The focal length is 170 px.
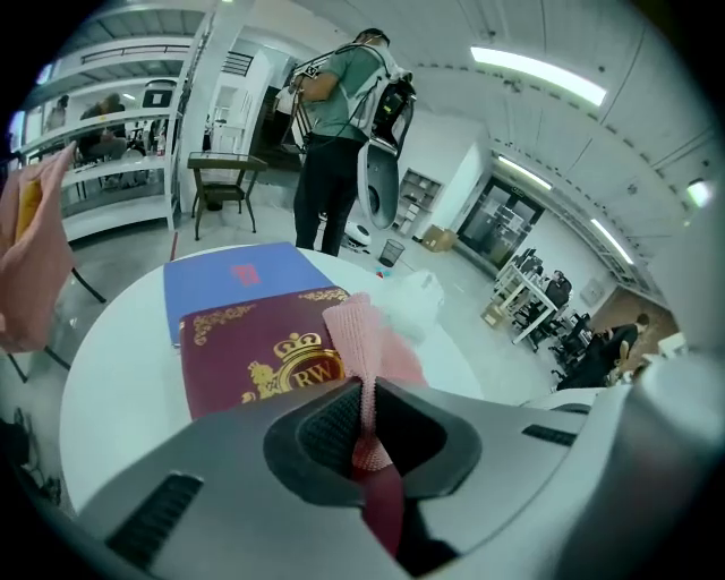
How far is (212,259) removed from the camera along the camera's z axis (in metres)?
0.19

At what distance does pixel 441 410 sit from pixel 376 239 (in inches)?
102.94

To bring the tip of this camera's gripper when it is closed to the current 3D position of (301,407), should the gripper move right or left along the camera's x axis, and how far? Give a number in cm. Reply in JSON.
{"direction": "left", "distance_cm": 3.6}

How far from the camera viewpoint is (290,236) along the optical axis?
1.63m

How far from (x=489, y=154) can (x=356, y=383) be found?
5.06 m

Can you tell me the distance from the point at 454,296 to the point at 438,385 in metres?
2.28

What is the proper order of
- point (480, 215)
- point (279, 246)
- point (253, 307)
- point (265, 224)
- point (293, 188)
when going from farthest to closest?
1. point (480, 215)
2. point (293, 188)
3. point (265, 224)
4. point (279, 246)
5. point (253, 307)

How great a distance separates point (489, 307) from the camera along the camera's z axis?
1.96 metres

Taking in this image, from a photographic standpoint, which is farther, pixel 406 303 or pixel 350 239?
pixel 350 239

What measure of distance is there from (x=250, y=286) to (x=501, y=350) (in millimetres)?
2395

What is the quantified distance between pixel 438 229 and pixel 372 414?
11.878ft

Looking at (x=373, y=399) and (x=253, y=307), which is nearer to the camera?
(x=373, y=399)

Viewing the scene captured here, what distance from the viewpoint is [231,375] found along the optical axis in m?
0.08

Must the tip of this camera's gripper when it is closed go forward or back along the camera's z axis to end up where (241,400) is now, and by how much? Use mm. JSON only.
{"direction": "back", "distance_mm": 33}

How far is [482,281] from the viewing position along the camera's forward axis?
3.33m

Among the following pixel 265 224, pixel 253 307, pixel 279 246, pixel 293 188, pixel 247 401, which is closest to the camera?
pixel 247 401

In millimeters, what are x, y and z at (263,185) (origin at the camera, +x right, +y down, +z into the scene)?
(-1498, -1592, 2054)

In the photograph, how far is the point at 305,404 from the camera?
0.07 m

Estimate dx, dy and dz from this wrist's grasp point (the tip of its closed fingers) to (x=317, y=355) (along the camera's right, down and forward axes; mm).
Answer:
(-43, -7, 10)

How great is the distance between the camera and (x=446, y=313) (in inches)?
69.59

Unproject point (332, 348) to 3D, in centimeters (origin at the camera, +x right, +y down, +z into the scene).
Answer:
(-2.6, 4.4, 13.0)

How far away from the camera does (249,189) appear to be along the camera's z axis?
3.905 ft

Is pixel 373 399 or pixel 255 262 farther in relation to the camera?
pixel 255 262

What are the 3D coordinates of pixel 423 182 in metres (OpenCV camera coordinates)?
(1.124, -2.147, 2.899)

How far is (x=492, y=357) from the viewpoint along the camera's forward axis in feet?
4.90

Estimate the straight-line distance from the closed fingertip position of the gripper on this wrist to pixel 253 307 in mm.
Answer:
110

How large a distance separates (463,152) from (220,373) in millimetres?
3913
